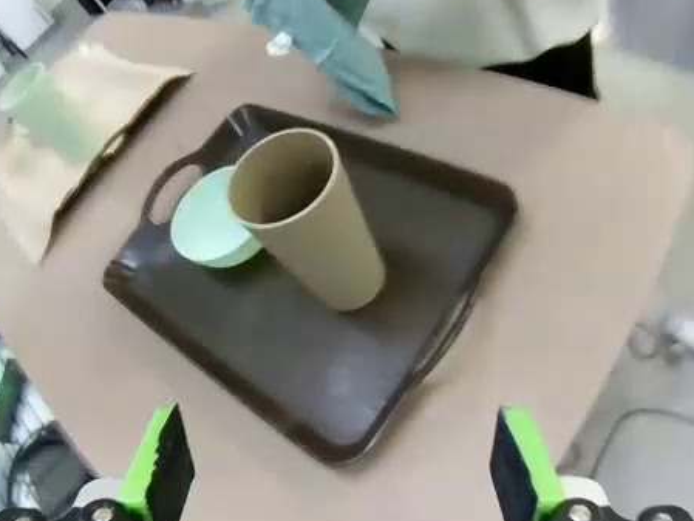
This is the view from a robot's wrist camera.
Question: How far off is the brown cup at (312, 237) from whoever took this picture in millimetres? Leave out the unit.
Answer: 385

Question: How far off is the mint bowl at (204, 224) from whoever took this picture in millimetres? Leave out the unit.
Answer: 555

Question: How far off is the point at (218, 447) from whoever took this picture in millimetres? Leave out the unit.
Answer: 481

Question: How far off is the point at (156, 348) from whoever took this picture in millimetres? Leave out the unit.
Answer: 562

